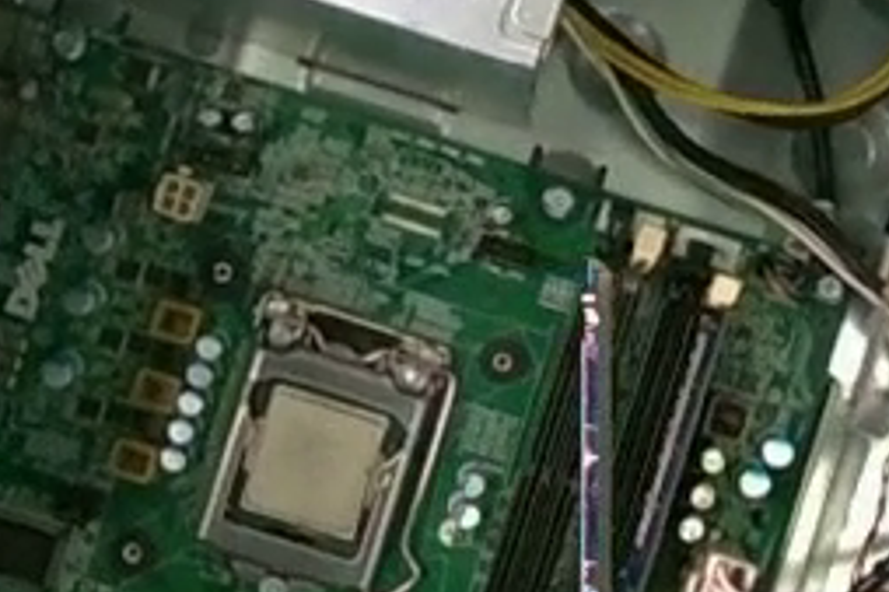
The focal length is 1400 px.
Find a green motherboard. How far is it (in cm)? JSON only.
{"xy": [152, 579], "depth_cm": 35.2}
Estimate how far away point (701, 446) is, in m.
0.35
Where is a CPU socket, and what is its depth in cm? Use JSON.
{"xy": [348, 401], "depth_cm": 34.9}
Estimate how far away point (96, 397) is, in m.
0.35
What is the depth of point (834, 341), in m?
0.35
